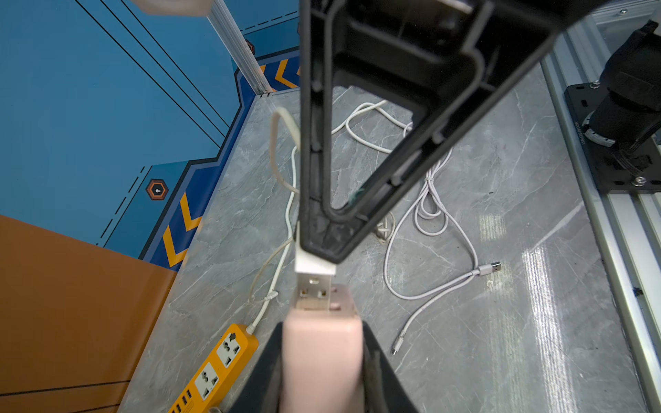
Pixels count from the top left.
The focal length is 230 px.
[INFO] point (484, 280) observed depth: 32.5 cm
[INFO] estimated 3D distance, point (227, 340) to point (338, 329): 38.6 cm
[INFO] point (448, 373)/point (514, 141) closer to camera: Point (448, 373)
[INFO] additional distance point (50, 297) beyond point (338, 329): 28.6 cm
[INFO] point (133, 129) observed depth: 46.2 cm
[INFO] point (133, 129) / point (514, 141) distance: 71.5 cm
[INFO] point (227, 340) z-depth: 37.6 cm
